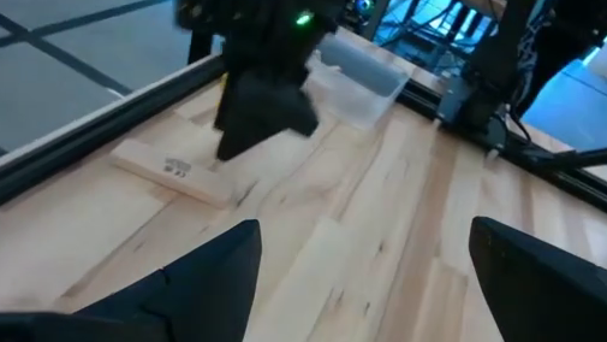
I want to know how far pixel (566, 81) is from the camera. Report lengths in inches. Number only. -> 146.3
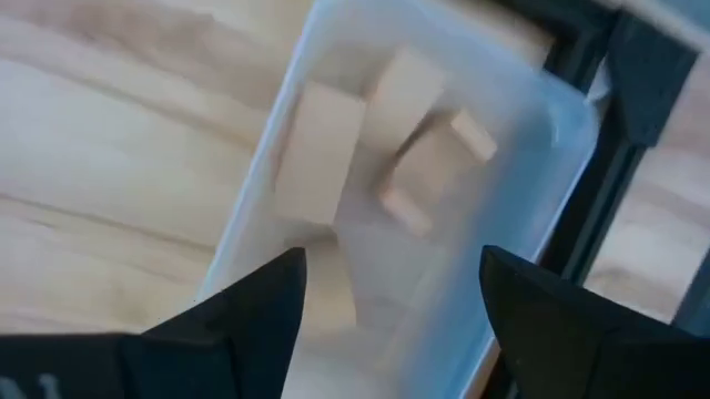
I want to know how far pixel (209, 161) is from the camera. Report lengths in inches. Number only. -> 7.3
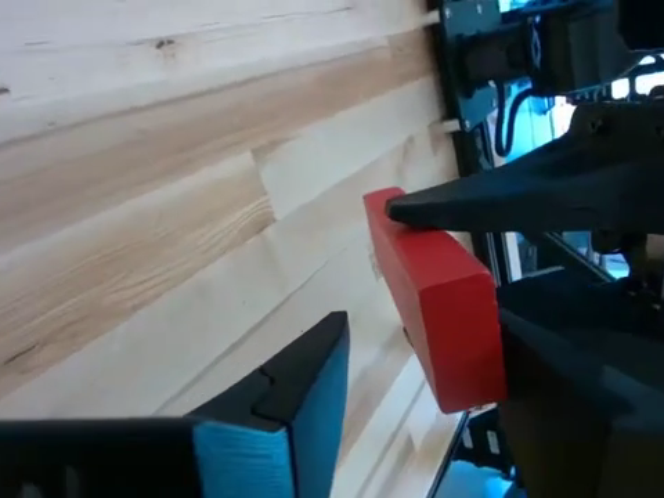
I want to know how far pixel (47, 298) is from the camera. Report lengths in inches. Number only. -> 6.8
